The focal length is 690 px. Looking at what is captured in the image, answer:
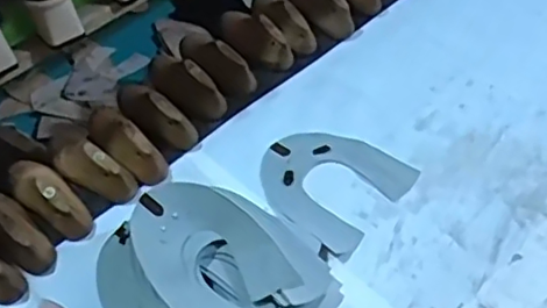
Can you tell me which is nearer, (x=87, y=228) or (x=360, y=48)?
(x=87, y=228)

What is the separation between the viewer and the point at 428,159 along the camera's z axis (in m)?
0.801

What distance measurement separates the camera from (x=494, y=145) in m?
0.809

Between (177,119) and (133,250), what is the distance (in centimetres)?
20.0

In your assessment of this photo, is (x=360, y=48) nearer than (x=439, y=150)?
No

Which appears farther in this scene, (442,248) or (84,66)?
(84,66)

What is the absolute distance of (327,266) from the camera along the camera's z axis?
0.712m

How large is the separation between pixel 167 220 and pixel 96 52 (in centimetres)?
57.5

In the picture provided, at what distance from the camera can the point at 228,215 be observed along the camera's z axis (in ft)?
2.269

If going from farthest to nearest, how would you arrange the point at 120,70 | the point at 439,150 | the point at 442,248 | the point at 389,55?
the point at 120,70 > the point at 389,55 > the point at 439,150 > the point at 442,248

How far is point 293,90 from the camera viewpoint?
0.884 m

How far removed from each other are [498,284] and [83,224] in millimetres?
446

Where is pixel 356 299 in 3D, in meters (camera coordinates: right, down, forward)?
(0.085, 0.149, 0.701)

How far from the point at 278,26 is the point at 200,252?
0.341 meters

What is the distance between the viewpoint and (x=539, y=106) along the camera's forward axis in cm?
83.7

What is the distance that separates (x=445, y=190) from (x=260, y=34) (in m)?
0.314

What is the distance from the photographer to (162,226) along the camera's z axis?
677mm

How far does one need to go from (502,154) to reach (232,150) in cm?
32.0

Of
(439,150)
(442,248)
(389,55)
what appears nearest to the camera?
(442,248)

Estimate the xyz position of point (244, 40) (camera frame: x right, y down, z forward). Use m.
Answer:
(-0.037, -0.150, 0.910)

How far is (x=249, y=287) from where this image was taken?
0.675 metres

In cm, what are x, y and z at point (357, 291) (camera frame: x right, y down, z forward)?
(8.7, 14.2, 70.7)

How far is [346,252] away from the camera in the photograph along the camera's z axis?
72.0cm
